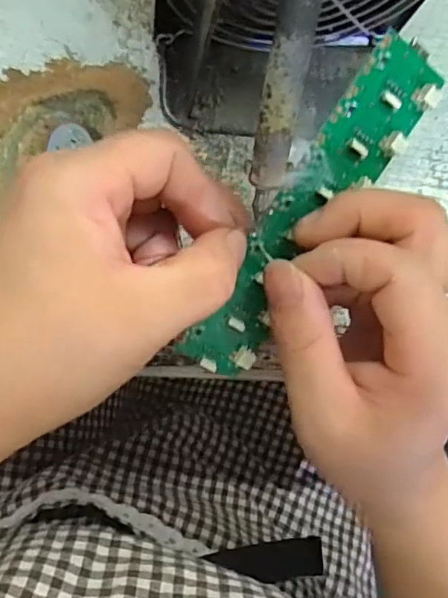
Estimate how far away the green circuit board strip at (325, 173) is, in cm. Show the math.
Edges: (421, 49), (208, 371)
Actual span ≈ 14.3 cm
Span in pixels = √((421 − 208)² + (371 − 49)²) = 386 px
Focal length ≈ 580 px
Depth = focal length × actual span / span in pixels = 580 × 14.3 / 386 = 21.5 cm
